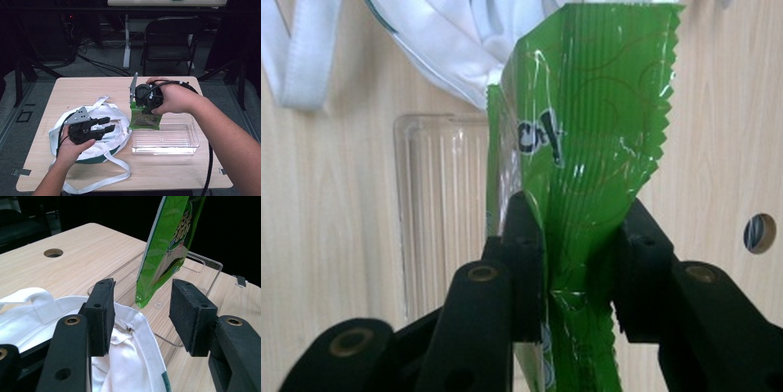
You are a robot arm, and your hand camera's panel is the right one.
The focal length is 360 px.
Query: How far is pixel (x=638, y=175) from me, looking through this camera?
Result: 6.4 cm
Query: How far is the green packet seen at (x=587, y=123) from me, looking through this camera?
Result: 6.1 cm
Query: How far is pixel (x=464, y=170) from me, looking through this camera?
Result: 31.9 cm
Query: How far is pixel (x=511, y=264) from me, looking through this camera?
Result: 6.6 cm
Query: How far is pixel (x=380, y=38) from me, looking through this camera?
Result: 29.2 cm
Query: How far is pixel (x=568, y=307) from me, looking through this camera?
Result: 7.3 cm
